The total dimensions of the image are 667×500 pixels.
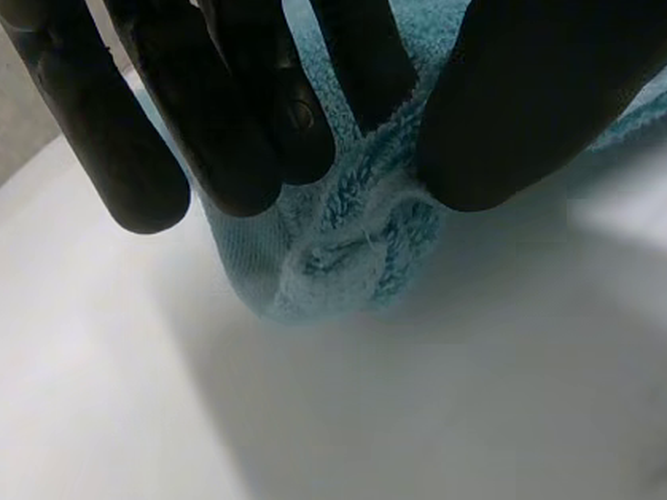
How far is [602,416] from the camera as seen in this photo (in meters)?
0.098

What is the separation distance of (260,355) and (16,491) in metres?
0.099

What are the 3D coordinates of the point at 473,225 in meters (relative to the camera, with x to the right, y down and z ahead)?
(0.032, -0.006, 0.145)

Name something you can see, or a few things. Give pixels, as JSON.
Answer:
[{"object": "towel", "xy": [352, 241]}]

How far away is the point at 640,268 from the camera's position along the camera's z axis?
111 mm

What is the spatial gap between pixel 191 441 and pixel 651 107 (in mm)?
129

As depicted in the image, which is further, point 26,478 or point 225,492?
point 26,478

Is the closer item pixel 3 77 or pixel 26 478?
pixel 26 478

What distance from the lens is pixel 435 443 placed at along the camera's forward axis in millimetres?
113

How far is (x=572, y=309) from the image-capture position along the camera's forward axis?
0.114 m

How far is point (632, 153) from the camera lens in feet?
0.425

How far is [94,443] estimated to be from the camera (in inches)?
7.22

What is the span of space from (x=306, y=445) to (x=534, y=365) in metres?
0.050

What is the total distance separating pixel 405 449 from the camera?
0.380ft

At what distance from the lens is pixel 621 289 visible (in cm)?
11.1

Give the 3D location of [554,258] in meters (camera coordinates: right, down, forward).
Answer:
(0.043, 0.002, 0.124)

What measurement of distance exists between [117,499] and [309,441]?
62 millimetres

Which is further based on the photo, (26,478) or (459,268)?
(26,478)
